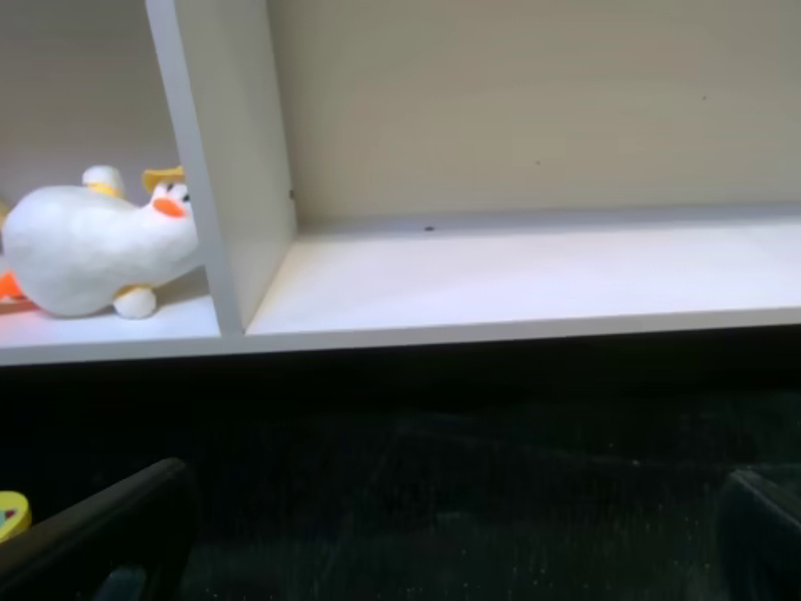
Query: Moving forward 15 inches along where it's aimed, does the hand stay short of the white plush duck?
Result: No.
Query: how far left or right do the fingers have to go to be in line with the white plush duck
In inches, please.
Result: left: 7.9
